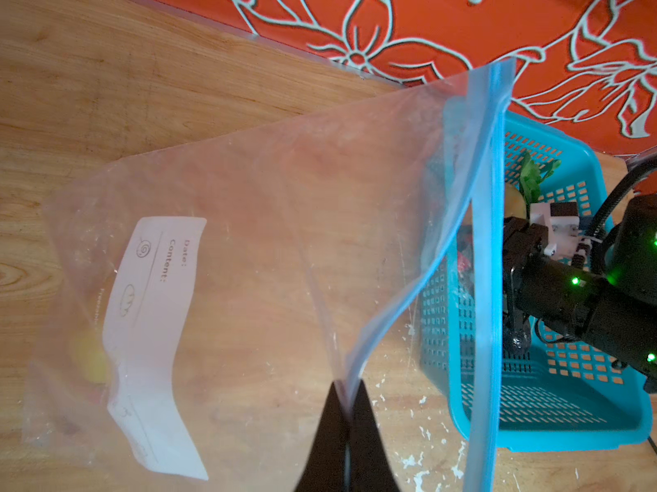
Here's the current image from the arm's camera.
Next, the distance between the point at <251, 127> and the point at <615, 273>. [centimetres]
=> Approximately 39.6cm.
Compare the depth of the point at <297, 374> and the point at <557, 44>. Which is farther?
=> The point at <557, 44>.
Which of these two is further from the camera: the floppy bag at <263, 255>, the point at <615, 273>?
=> The floppy bag at <263, 255>.
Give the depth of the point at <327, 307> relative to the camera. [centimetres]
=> Approximately 33.7cm.
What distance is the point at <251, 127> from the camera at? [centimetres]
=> Approximately 36.6cm.
